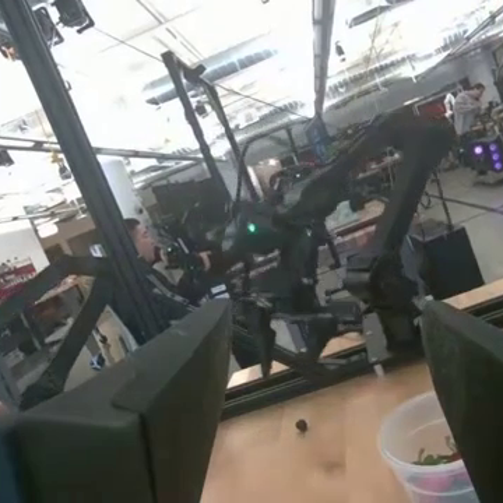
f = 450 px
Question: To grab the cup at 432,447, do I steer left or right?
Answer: Right

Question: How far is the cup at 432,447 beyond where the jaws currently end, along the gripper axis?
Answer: Approximately 21.3 cm

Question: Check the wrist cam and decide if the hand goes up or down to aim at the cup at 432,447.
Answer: Down

